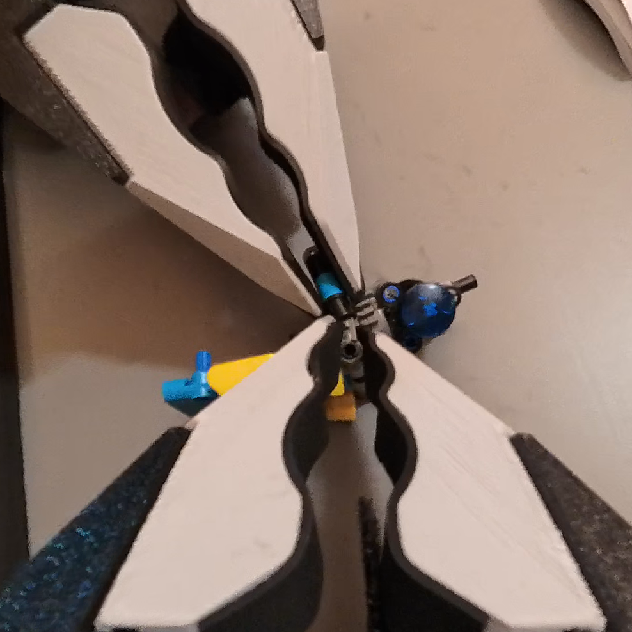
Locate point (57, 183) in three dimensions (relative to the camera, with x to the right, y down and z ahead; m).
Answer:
(-0.118, -0.058, 0.262)

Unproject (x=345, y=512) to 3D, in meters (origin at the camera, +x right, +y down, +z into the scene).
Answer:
(0.011, 0.066, 0.163)

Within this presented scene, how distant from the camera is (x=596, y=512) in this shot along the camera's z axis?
0.234 ft

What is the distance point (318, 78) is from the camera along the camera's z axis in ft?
0.482

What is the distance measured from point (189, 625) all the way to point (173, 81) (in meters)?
0.168

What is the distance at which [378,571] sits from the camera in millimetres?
152

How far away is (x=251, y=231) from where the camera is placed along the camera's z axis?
0.147m

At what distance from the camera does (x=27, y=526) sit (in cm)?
18.8

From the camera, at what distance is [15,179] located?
27.1 centimetres

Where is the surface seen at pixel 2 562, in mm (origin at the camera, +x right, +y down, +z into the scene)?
(-106, 86, 176)

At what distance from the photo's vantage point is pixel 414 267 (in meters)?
0.198

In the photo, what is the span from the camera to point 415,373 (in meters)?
0.109

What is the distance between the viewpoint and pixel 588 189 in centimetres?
19.4
